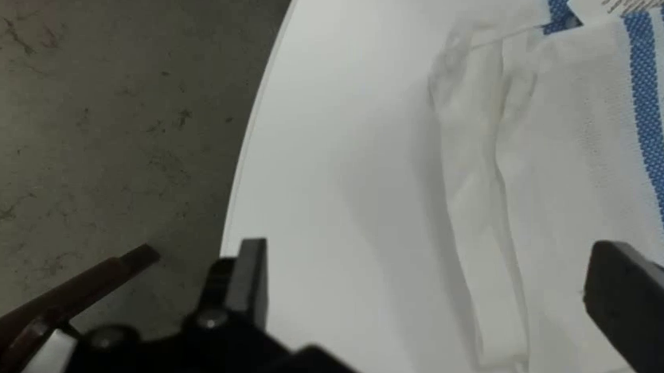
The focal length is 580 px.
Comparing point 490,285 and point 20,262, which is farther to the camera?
point 20,262

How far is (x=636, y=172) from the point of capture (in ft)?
0.805

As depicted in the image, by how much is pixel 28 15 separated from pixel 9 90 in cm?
13.4

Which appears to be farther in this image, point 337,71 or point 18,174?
point 18,174

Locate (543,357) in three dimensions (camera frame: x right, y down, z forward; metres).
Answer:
(0.089, 0.072, 0.249)

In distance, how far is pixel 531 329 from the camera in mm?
248

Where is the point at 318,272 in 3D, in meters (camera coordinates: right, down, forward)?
(-0.006, 0.037, 0.249)

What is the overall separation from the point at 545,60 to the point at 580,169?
1.87 inches

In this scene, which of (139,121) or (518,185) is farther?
(139,121)

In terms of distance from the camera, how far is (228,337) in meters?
0.109

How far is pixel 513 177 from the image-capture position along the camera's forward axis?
24.7 cm

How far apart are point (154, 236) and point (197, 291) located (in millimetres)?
122

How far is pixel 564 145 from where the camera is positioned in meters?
0.246

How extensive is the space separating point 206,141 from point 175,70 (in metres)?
0.133

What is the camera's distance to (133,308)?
1.010 meters

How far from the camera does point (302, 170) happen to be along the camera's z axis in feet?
0.815

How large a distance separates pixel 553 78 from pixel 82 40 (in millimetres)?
944

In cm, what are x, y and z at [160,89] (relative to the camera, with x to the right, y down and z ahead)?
(-29.6, -16.8, 100.1)

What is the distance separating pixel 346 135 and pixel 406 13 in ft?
0.186

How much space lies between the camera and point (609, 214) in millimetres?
246

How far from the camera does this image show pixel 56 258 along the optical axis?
1016mm
